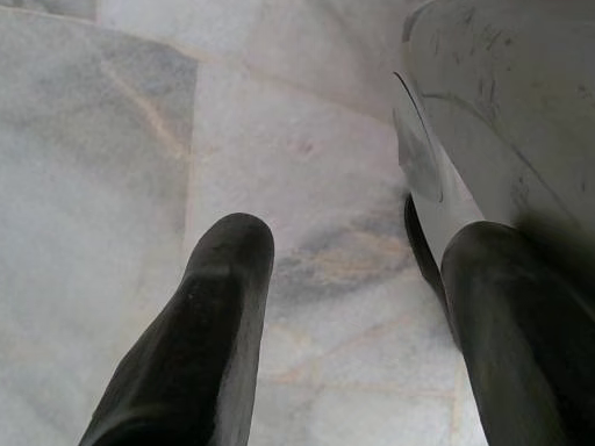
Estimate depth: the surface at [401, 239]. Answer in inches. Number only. 20.1
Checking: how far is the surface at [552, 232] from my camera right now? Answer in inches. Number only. 3.1
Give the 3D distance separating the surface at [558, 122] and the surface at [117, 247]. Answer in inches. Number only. 21.8
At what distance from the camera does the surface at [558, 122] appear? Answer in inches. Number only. 2.9
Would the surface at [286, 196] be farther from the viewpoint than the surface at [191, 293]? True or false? True
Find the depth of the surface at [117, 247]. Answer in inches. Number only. 22.3
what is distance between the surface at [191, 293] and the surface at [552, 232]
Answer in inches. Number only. 2.4
